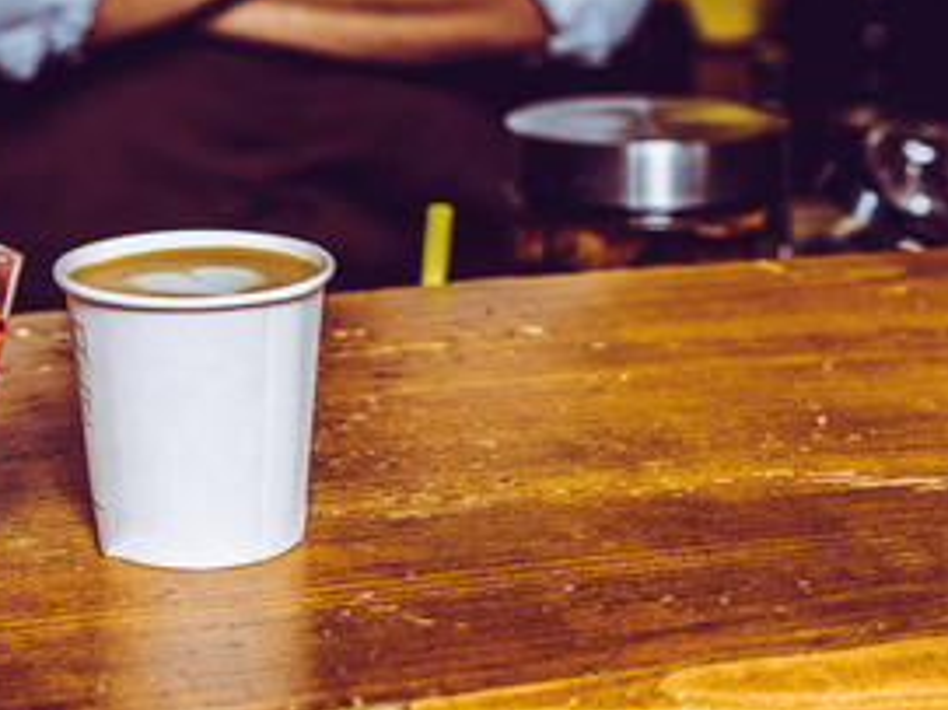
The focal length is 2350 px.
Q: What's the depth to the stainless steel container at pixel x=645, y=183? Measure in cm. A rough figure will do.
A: ~95 centimetres.
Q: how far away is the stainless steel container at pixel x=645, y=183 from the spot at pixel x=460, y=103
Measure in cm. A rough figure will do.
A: ~34 centimetres.
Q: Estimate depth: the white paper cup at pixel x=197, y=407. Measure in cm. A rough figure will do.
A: ~66 centimetres.
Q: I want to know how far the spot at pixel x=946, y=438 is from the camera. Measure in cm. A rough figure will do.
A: ~76 centimetres.
